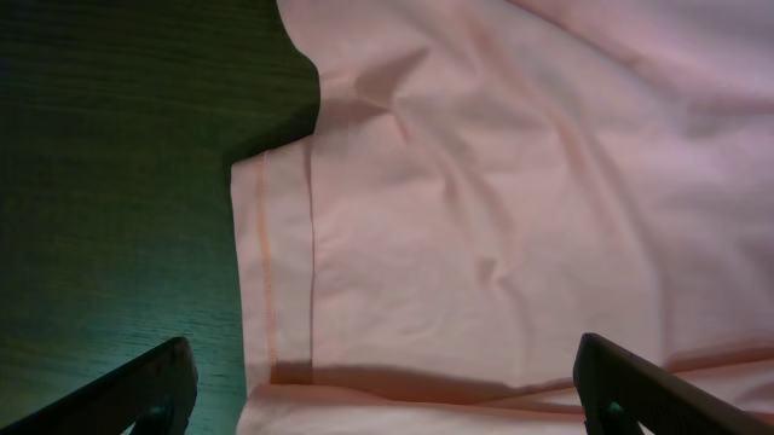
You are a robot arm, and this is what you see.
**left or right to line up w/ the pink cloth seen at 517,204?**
right

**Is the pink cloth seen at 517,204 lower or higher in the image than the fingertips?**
In the image, the pink cloth seen at 517,204 appears higher than the fingertips.

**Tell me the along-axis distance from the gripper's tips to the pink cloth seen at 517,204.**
Around 5.1 in forward.

